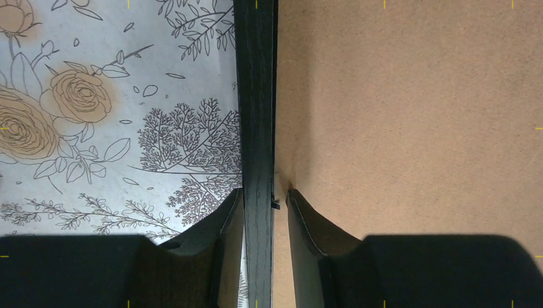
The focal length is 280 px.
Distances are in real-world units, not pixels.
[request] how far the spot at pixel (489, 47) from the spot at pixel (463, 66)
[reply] 0.012 metres
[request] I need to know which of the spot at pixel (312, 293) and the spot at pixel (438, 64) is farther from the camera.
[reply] the spot at pixel (438, 64)
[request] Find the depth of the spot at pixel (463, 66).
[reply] 0.123 metres
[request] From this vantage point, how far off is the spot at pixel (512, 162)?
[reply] 0.147 metres
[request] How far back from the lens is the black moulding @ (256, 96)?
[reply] 0.131 metres
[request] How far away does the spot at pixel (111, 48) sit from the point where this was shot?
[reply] 0.121 metres
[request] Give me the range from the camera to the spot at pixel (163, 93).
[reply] 0.132 metres
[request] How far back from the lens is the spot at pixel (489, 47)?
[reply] 0.119 metres
